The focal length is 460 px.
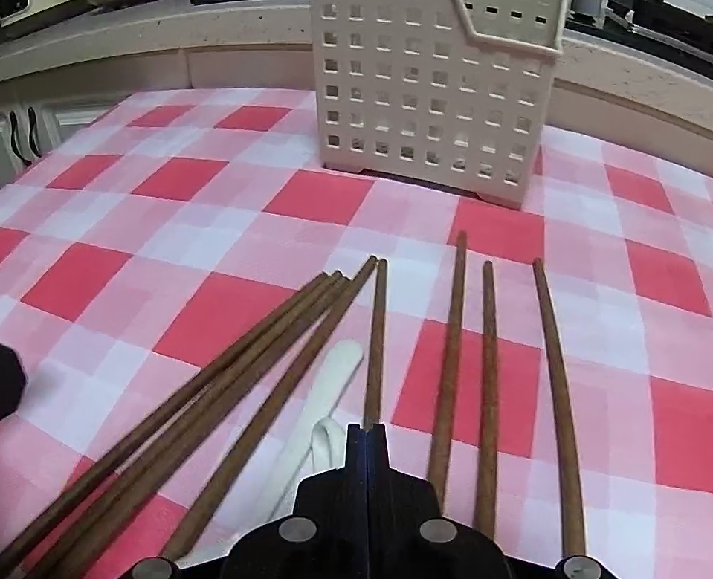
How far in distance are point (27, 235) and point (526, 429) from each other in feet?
1.114

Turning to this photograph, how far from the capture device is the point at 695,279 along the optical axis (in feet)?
0.771

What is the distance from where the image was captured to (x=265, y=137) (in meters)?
0.359

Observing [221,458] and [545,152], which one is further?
[545,152]

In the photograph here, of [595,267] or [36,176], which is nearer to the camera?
[595,267]

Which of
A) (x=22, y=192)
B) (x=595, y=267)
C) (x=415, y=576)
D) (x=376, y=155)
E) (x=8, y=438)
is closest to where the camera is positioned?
(x=415, y=576)

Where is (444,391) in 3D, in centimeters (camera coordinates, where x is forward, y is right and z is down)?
(17.7, 3.5, 4.0)

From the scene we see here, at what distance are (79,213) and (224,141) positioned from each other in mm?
132

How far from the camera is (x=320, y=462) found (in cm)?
15.5

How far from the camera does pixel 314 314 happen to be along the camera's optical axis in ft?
0.688

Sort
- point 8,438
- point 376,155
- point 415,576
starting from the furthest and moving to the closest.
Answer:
point 376,155 → point 8,438 → point 415,576

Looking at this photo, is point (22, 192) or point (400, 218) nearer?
point (400, 218)

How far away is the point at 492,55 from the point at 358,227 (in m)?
0.125

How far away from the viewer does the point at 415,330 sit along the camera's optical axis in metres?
0.203

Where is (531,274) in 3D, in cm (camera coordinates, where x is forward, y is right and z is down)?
(23.2, 9.3, -0.9)

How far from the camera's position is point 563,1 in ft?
0.742

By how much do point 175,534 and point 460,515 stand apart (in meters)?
0.099

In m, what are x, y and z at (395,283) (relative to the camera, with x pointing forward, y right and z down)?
(0.225, 0.019, -0.003)

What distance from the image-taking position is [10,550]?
11.8 centimetres

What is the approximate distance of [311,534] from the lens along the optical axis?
0.074 m

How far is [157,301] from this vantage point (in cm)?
21.8

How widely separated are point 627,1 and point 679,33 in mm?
86

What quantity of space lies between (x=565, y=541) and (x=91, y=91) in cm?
70.1
